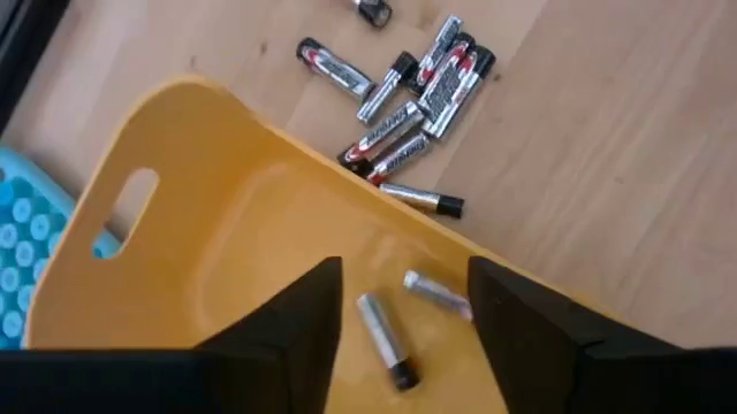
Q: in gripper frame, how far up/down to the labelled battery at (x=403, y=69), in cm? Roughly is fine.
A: up by 6 cm
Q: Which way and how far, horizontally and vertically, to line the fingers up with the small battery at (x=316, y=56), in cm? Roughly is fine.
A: left by 4 cm, then up by 7 cm
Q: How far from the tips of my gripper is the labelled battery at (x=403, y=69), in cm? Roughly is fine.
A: 13 cm
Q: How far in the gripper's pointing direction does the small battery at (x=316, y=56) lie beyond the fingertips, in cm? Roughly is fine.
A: 13 cm
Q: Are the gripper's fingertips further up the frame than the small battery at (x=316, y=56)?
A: no
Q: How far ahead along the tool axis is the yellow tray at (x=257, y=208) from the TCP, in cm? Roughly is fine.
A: 11 cm
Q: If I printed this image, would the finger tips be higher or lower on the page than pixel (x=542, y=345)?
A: higher
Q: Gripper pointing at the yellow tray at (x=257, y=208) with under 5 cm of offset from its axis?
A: no
